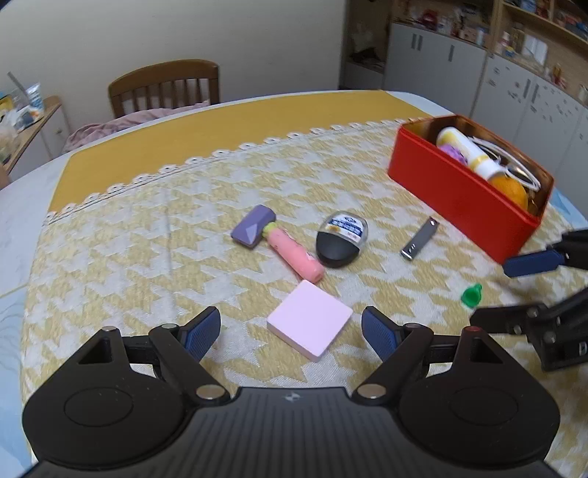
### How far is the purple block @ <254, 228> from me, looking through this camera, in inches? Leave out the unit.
8.6

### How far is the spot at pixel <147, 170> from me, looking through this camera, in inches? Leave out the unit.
11.9

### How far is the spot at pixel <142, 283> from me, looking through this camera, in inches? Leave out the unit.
7.6

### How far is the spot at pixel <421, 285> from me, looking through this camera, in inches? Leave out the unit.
7.9

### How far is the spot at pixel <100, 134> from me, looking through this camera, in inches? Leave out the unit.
25.4

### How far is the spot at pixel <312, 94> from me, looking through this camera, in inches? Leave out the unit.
19.3

